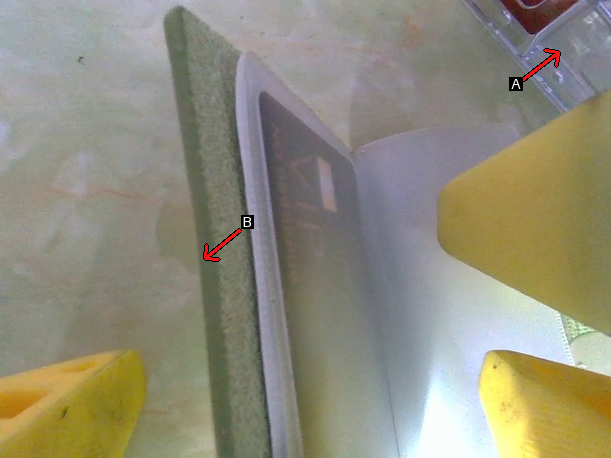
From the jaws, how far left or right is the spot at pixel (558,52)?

Right 11.1 cm.

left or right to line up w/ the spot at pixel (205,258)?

Left.

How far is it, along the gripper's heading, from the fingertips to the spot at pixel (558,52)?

11.8 cm.

